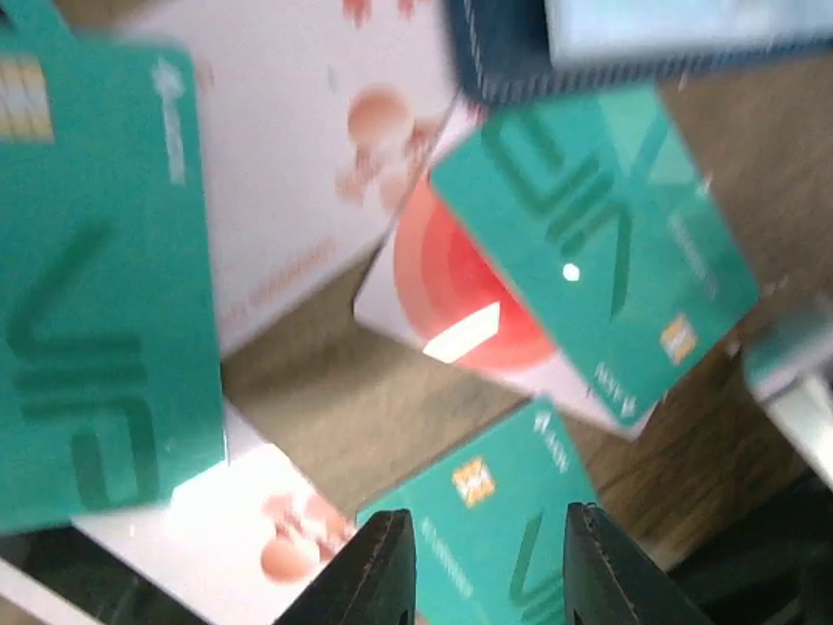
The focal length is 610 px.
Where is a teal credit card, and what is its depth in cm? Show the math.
Location: (579, 193)
Endpoints: (525, 302), (693, 167)
Size in the image = √((693 − 525)² + (302 − 167)²) = 216 px
True size ≈ 5.3 cm
Distance from the camera = focal length × true size ÷ size in the image = 610 × 5.3 ÷ 216 = 15.0 cm
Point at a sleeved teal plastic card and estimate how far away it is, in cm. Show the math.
Location: (103, 399)
Endpoints: (104, 42), (104, 509)
Size in the image = 509 − 42 = 467 px
True size ≈ 8.4 cm
Distance from the camera = focal length × true size ÷ size in the image = 610 × 8.4 ÷ 467 = 11.0 cm
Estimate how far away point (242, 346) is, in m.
0.12
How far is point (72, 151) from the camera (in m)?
0.10
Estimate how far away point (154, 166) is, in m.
0.10
